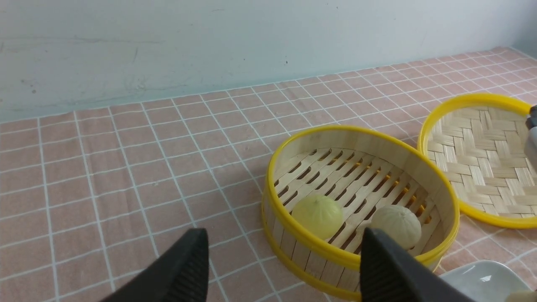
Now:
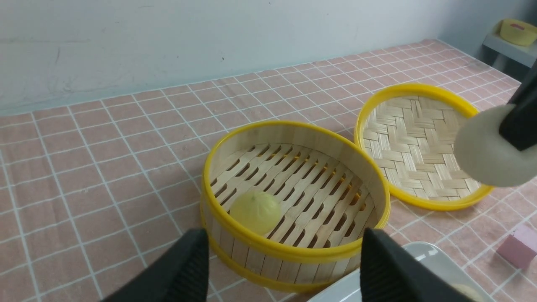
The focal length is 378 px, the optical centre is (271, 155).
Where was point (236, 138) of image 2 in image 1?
[299, 141]
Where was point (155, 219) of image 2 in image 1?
[218, 215]
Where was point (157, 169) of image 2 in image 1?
[222, 167]
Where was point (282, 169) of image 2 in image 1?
[344, 175]
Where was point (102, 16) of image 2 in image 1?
[177, 19]
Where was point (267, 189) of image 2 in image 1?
[328, 194]
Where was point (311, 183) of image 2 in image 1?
[373, 190]
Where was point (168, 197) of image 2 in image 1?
[231, 195]
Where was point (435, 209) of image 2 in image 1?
[506, 227]
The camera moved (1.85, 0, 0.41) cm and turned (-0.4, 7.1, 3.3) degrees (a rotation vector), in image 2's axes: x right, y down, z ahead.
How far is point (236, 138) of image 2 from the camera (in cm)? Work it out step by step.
Match in image 1: (299, 141)
Lens distortion: small
Corrected for the turn = (299, 141) rotated by (0.4, -7.1, -3.3) degrees = (251, 138)
Disparity in x = 251 − 236 = 15 px
Pixels from centre = 251 − 271 = -20 px
Depth = (focal length × move right − pixels from centre × move ahead) / disparity = (378 × 1.85 − (-20) × 0.41) / 15 = (699.3 − (-8.2)) / 15 = 707.5 / 15 = 47.2 cm
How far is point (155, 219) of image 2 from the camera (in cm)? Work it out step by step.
Match in image 1: (218, 215)
Lens distortion: small
Corrected for the turn = (218, 215) rotated by (0.4, -7.1, -3.3) degrees = (173, 218)
Disparity in x = 173 − 155 = 18 px
Pixels from centre = 173 − 271 = -98 px
Depth = (focal length × move right − pixels from centre × move ahead) / disparity = (378 × 1.85 − (-98) × 0.41) / 18 = (699.3 − (-40.18)) / 18 = 739.48 / 18 = 41.1 cm
